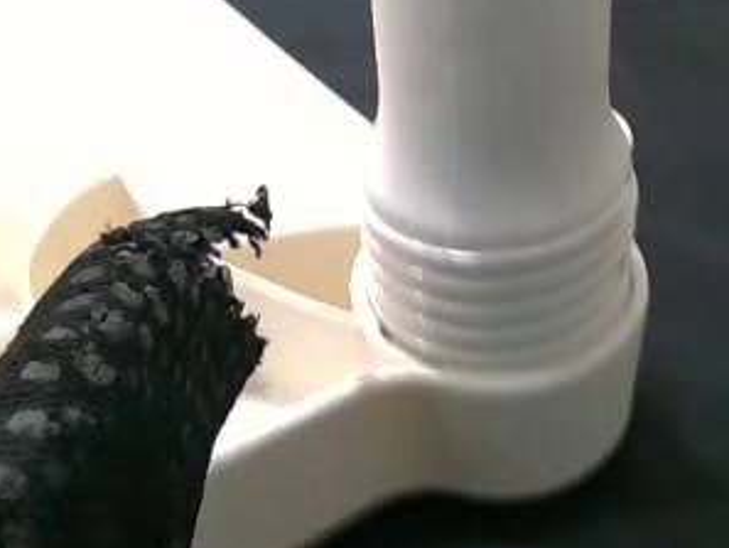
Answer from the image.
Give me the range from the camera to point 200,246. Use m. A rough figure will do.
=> 0.09 m
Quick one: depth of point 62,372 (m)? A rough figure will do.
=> 0.07 m
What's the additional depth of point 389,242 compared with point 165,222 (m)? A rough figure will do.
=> 0.06 m
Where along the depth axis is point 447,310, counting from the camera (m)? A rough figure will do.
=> 0.15 m
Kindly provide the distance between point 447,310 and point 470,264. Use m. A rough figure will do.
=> 0.01 m
